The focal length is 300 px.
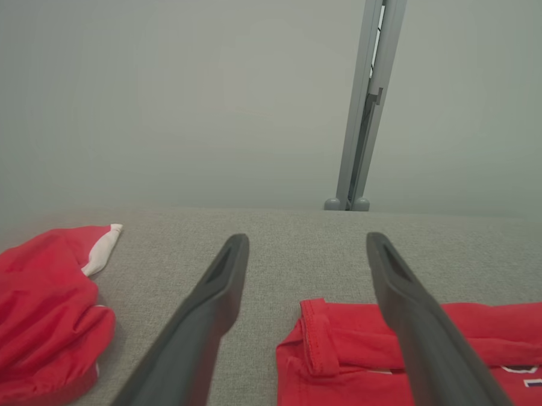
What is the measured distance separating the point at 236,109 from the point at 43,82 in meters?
0.378

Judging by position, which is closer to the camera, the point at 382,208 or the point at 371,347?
the point at 371,347

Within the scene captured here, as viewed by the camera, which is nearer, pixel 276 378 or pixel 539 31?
pixel 276 378

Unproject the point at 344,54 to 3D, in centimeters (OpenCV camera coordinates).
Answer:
(14.1, -28.7, 56.8)

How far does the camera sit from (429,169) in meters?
0.672

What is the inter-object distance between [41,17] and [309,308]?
0.696 m

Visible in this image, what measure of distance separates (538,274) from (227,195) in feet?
2.015

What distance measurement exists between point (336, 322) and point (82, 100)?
0.676m

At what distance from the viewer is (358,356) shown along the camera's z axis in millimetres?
193

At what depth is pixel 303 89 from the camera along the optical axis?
60.6 cm

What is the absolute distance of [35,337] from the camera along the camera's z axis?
206mm

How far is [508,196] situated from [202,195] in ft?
2.544

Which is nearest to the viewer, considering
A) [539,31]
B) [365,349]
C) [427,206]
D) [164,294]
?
[365,349]

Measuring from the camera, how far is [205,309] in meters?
0.073

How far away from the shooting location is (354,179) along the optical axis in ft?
2.348

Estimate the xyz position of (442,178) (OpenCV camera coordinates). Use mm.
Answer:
(421, -63, 679)

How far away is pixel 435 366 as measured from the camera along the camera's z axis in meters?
0.055

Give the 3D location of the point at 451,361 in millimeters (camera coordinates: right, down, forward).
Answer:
(37, 33, 54)

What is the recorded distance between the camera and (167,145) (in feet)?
2.260

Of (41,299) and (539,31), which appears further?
(539,31)

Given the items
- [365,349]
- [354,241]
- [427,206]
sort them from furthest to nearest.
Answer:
[427,206] > [354,241] > [365,349]

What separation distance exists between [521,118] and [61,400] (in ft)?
2.802

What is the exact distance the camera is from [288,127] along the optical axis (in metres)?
0.647
